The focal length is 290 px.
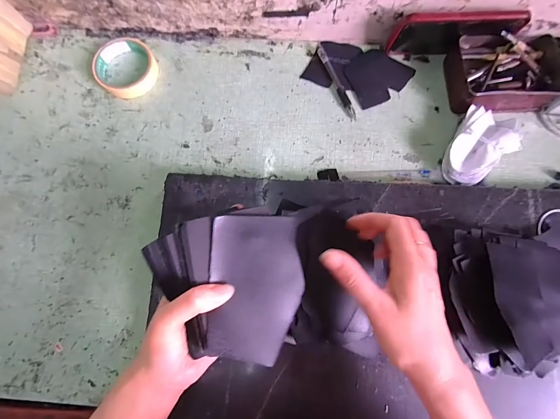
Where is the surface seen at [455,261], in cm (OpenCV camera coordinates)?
(18.7, 5.6, 30.7)

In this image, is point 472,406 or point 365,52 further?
point 365,52

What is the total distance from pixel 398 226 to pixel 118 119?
0.41 meters

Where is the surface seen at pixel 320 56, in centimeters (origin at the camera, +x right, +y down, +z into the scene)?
(6.1, -22.8, 43.4)

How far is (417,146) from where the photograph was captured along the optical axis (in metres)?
0.41

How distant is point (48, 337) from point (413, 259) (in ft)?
1.44

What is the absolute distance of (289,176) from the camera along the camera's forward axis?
0.40 m

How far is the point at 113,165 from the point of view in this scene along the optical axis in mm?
411

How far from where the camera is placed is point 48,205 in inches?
15.80

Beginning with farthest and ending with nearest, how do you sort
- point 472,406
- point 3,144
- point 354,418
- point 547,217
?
point 3,144 → point 547,217 → point 354,418 → point 472,406

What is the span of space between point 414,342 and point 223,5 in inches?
18.24

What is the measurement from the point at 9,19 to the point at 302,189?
493 millimetres

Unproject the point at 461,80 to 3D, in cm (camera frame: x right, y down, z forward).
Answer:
(24.6, -17.5, 39.4)

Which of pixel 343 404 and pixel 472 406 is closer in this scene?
pixel 472 406

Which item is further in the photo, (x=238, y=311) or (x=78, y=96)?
(x=78, y=96)

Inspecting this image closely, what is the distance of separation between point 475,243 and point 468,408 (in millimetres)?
169

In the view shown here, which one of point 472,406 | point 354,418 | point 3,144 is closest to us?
point 472,406

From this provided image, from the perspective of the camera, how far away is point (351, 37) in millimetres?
441

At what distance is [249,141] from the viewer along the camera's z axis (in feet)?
1.37

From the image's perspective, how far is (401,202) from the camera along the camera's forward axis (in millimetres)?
366

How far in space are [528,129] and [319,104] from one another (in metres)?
0.30

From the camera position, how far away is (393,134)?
16.40 inches

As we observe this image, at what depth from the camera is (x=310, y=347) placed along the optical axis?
0.33 m
